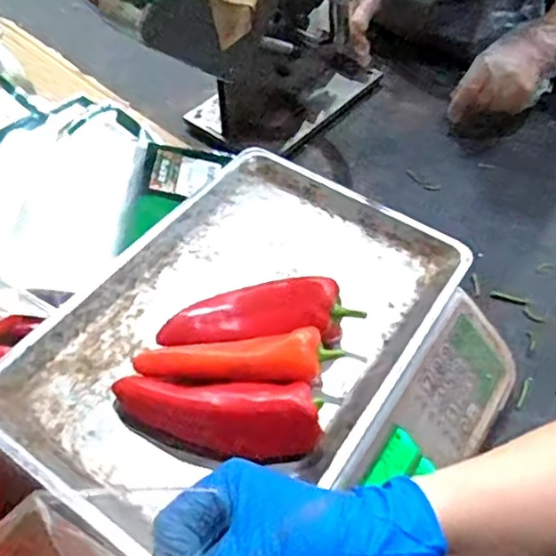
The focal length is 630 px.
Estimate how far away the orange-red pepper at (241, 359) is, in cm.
44.7
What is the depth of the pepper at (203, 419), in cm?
42.3
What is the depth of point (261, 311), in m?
0.454
